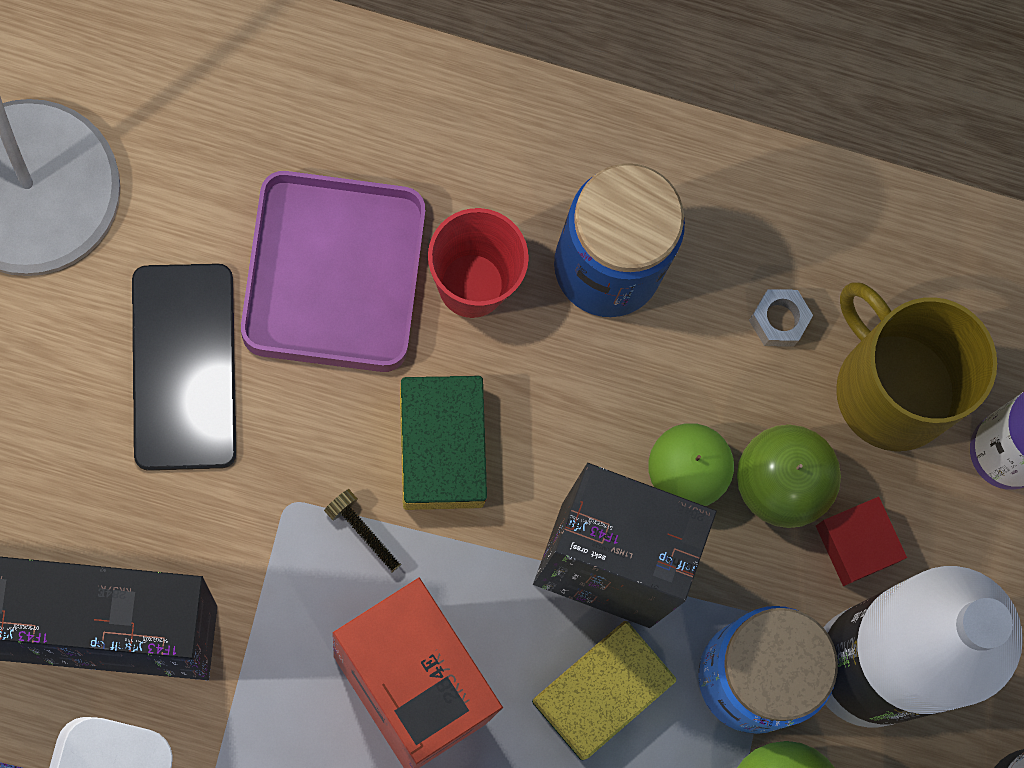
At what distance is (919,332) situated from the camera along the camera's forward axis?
169.3cm

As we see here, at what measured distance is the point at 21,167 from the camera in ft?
5.347

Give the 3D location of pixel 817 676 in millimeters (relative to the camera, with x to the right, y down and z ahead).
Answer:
(206, 197, 1547)

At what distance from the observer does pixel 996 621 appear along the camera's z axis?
1.364 metres

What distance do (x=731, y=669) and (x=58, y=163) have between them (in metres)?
0.611

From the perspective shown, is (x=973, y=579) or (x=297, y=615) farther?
(x=297, y=615)

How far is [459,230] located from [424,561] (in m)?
0.240

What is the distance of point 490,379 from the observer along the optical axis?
1691 millimetres

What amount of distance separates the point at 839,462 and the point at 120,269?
1.797ft

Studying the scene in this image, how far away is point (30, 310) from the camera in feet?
5.500

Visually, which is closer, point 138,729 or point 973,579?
point 138,729

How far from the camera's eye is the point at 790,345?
1.708 m

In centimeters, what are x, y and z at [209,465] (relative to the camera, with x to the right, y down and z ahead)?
(-21.8, 5.9, 165.5)

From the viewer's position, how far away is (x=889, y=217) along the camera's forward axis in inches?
68.42

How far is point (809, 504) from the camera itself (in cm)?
162.8

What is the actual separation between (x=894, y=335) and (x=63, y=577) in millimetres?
643

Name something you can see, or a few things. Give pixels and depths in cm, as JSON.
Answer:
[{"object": "phone", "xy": [183, 367], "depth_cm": 166.8}, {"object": "bolt", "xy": [360, 527], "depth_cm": 164.6}]

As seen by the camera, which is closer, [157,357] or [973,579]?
[973,579]
